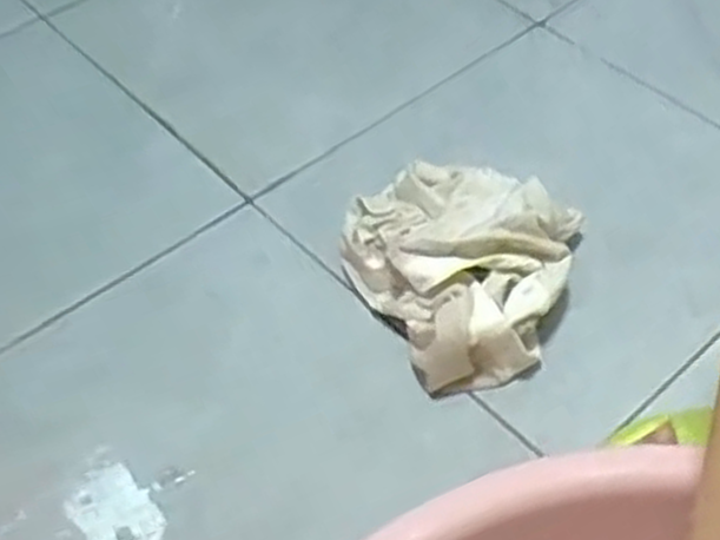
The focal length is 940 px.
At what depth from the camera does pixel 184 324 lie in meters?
0.590

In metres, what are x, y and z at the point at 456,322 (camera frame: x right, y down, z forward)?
(0.055, 0.030, 0.528)

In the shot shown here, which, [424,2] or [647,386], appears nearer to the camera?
[647,386]

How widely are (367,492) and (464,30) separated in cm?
41.6

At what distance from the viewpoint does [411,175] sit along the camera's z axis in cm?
62.9

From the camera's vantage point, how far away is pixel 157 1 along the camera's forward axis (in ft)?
2.673

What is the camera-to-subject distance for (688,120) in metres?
0.678

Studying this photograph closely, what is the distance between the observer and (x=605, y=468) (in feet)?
1.182

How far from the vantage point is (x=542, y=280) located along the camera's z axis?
0.553 metres

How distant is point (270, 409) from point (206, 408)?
36 millimetres

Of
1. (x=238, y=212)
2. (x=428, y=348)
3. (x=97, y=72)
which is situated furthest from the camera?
(x=97, y=72)

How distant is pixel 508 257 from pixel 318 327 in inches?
5.00

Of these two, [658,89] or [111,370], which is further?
[658,89]

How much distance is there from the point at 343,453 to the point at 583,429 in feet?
0.454

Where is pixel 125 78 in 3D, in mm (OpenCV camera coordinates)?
(-179, -147, 742)

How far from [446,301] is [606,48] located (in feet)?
1.071

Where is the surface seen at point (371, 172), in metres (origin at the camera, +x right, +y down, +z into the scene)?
(0.009, -0.071, 0.686)

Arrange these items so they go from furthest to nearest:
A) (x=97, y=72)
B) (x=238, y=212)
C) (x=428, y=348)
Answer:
(x=97, y=72) > (x=238, y=212) > (x=428, y=348)

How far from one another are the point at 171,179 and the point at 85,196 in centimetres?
6.0

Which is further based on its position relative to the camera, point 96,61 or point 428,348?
point 96,61

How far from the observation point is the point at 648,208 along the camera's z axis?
62.9cm

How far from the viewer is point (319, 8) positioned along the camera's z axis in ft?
2.630

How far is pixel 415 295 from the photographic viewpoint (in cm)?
55.3
